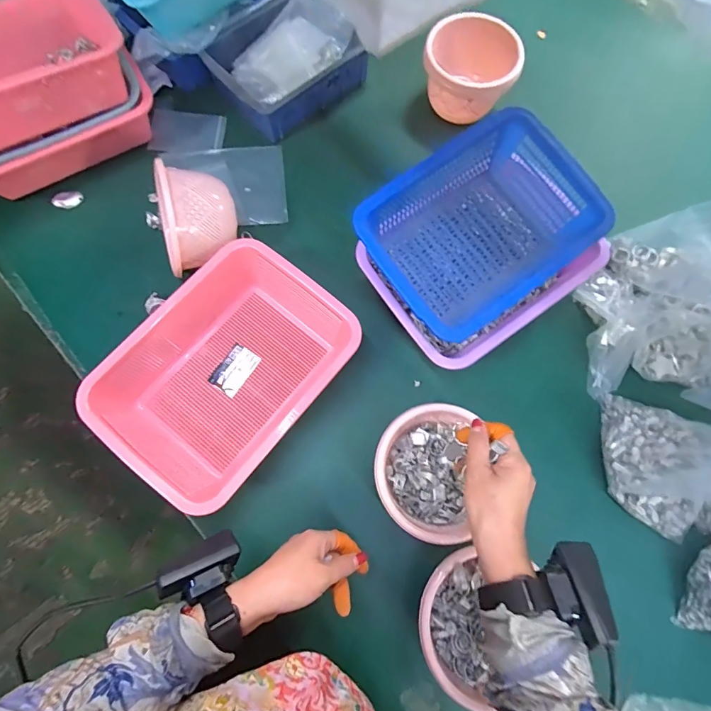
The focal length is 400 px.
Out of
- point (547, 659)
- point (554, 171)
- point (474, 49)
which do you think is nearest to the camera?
point (547, 659)

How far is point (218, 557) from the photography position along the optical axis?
356mm

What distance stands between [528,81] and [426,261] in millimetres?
594

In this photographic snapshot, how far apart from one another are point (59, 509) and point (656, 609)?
4.645ft

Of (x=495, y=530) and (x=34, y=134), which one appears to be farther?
(x=34, y=134)

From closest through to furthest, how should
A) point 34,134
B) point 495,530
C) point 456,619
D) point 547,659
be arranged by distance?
point 547,659, point 495,530, point 456,619, point 34,134

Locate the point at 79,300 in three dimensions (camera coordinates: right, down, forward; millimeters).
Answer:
(-484, -97, 702)

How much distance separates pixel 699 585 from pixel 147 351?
743mm

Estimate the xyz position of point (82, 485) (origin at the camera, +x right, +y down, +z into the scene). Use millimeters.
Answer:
(-809, 386, 1186)

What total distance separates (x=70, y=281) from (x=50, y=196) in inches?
5.41

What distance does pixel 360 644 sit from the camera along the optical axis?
0.490 meters

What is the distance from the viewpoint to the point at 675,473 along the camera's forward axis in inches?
19.99

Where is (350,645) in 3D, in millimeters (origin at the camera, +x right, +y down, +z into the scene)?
(-6, 354, 489)

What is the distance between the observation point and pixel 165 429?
1.727 feet

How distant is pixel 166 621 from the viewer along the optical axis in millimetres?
318

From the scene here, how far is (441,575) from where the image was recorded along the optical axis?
430 millimetres

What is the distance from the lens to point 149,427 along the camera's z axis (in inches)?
20.20

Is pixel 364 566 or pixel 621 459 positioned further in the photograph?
pixel 621 459

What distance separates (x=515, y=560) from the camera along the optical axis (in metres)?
0.330

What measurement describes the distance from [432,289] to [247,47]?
0.530 m

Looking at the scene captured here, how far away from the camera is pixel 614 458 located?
527mm

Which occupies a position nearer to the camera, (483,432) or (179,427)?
(483,432)

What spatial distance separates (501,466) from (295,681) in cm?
25.4
